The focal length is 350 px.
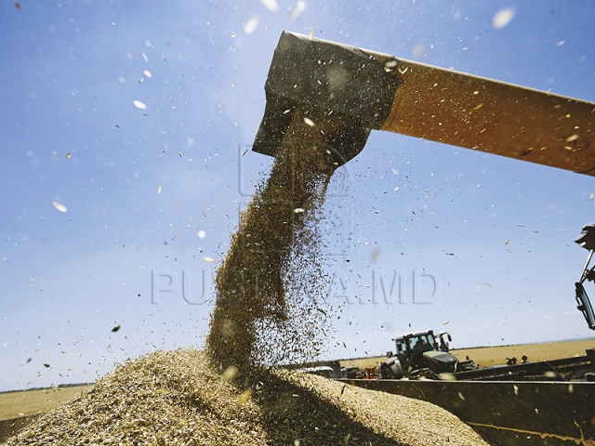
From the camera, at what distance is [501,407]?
3.08 m

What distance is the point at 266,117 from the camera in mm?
2997

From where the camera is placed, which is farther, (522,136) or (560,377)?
(560,377)

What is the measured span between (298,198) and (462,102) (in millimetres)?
1712

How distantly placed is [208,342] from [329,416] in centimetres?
176

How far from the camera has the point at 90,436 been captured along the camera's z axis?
242cm

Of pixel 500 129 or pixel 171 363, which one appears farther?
pixel 171 363

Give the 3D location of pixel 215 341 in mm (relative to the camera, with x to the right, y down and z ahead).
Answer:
(-953, 1367, 4001)

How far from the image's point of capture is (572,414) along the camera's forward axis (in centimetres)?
253

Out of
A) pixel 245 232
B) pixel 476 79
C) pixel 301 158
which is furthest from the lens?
pixel 245 232

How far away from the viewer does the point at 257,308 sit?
146 inches

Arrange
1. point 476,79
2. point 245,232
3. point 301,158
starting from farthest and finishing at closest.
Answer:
1. point 245,232
2. point 301,158
3. point 476,79

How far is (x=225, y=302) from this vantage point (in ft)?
12.7

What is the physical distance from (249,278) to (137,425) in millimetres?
1645

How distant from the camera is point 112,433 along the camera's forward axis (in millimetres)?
2412

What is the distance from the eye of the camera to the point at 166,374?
3.22m

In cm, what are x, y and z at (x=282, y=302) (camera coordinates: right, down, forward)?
(-17, 85, 373)

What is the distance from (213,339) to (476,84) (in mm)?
3596

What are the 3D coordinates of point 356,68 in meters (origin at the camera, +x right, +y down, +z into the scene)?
(0.41, -1.09, 2.45)

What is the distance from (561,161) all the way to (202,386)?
3.45m

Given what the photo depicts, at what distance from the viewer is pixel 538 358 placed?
28.9 m

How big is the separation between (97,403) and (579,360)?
17.3 ft

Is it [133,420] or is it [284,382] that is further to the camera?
[284,382]
